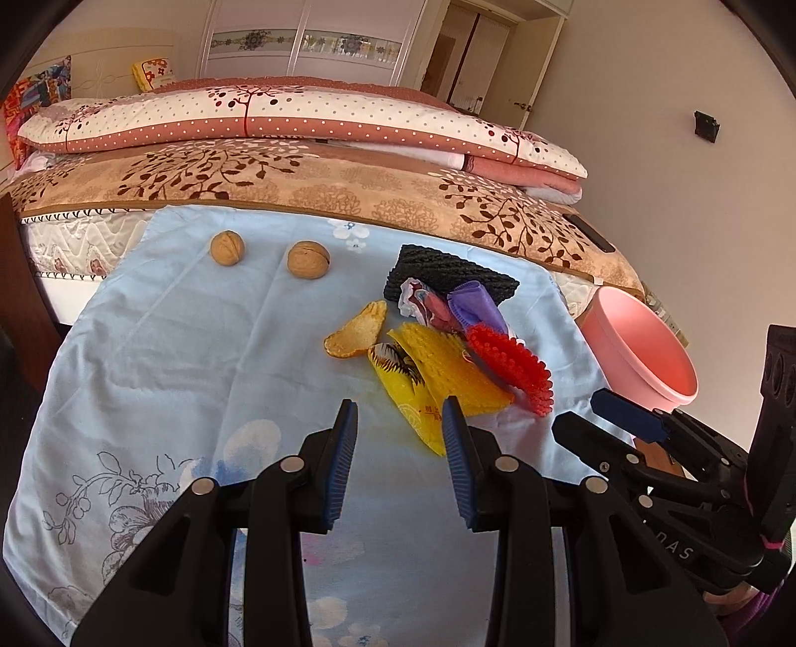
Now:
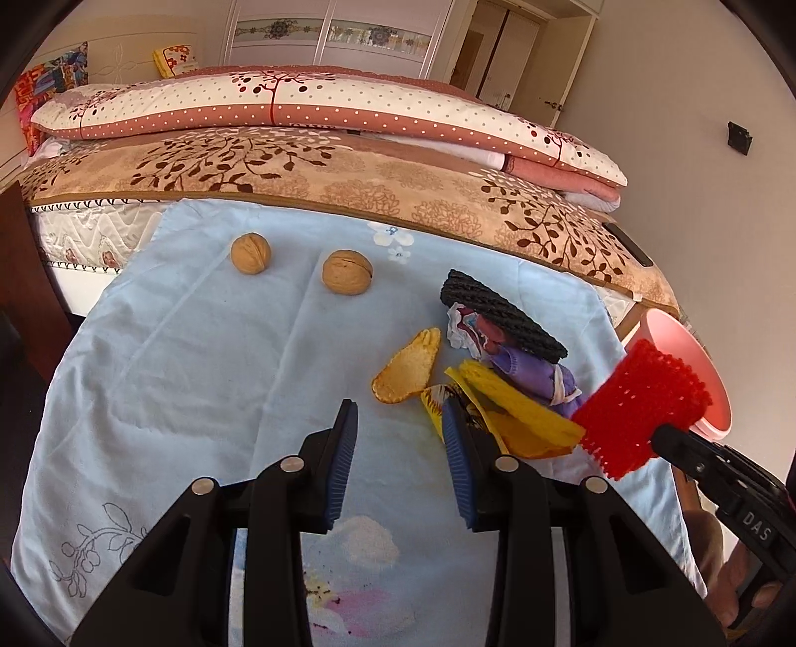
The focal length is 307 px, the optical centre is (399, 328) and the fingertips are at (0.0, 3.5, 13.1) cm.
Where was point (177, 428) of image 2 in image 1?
[165, 387]
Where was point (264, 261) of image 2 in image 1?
[239, 254]
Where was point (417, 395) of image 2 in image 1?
[363, 353]
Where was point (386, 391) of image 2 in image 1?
[336, 348]
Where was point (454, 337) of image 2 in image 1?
[405, 307]
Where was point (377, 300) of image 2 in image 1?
[334, 282]
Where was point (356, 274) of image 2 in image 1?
[315, 260]
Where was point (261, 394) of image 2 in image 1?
[235, 358]
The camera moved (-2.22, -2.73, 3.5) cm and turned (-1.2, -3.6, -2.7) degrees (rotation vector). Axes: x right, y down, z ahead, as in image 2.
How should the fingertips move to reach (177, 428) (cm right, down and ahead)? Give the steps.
Match in image 1: (165, 387)
Lens distortion: too large to triangulate
Depth ≈ 13.1 cm
Right of the camera ≈ -12.3 cm
Down from the camera ≈ 5.6 cm
Offset = (right, down, depth) − fingertips = (-12.3, 5.6, 13.1) − (0.0, 3.5, 13.1) = (-12.3, 2.1, 0.0) cm
Between the fingers? no
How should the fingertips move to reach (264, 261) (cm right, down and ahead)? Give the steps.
Match in image 1: (239, 254)
Lens distortion: too large to triangulate
Depth ≈ 22.0 cm
Right of the camera ≈ -10.6 cm
Down from the camera ≈ -5.2 cm
Offset = (right, down, depth) − fingertips = (-10.6, -5.2, 22.0) − (0.0, 3.5, 13.1) = (-10.6, -8.7, 8.9) cm
Between the fingers? no
